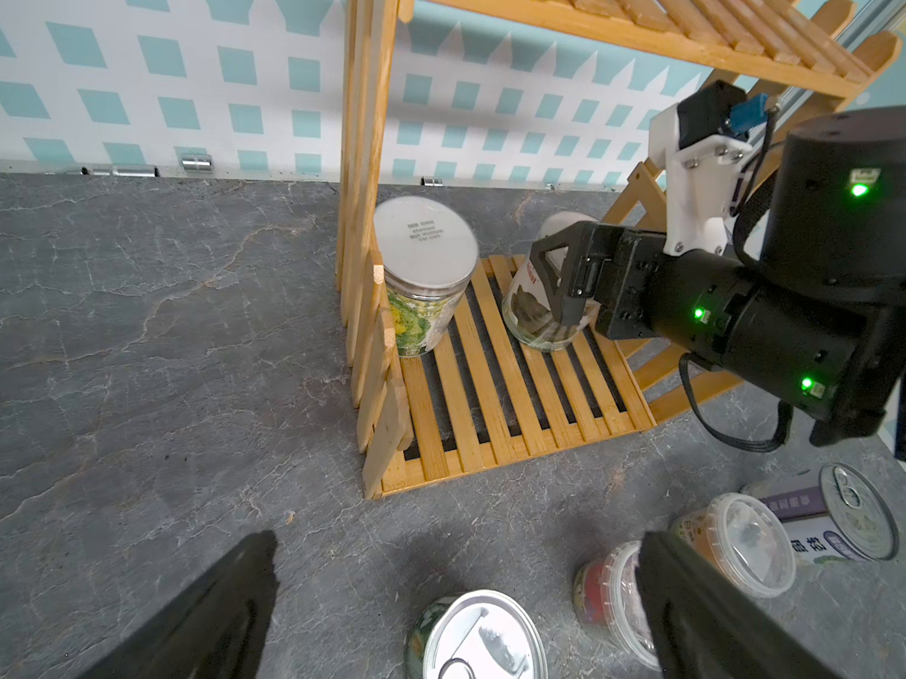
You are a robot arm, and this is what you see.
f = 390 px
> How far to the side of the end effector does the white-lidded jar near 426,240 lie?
Left: 2.0 cm.
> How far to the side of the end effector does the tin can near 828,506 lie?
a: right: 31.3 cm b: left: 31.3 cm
a
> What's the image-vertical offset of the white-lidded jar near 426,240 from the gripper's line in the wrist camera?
Up: 1.8 cm.
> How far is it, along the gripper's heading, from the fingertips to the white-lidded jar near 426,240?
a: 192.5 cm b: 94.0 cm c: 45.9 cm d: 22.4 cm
d
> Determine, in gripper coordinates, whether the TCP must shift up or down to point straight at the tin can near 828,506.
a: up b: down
b
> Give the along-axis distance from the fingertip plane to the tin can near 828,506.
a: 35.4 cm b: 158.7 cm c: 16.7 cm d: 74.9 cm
c
